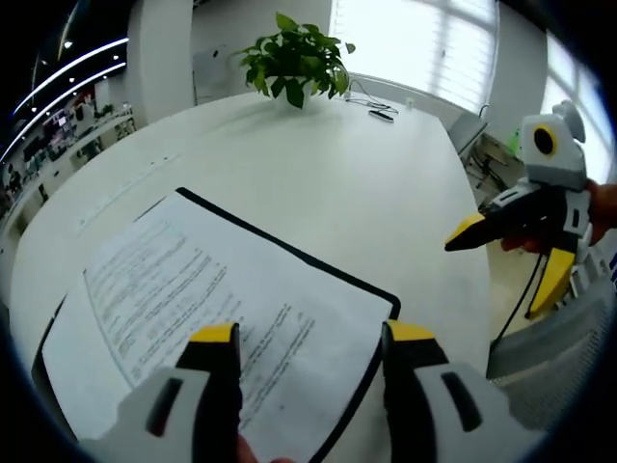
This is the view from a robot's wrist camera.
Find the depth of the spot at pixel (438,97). 141.5 cm.
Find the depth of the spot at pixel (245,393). 9.5 cm.
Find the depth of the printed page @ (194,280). 15.1 cm.
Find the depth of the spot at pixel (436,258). 20.1 cm.
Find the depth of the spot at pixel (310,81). 53.7 cm.
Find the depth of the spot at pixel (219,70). 204.3 cm.
